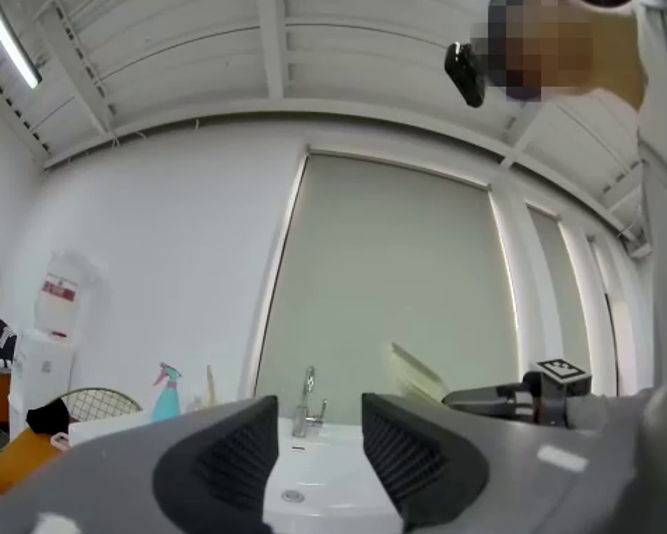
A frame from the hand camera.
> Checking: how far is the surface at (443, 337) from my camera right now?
~40.0 inches
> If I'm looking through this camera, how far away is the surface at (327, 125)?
~60.1 inches
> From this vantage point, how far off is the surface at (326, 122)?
~60.9 inches
